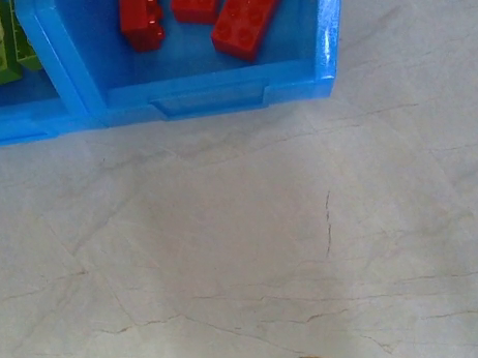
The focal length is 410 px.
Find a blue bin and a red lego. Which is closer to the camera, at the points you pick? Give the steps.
Blue bin: pixel (94, 83), depth ~ 24.0 cm
Red lego: pixel (252, 0), depth ~ 27.9 cm
Comparison: 24.0 < 27.9
Answer: blue bin
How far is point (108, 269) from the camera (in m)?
0.310
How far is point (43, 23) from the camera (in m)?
0.209
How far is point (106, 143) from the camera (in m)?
0.315
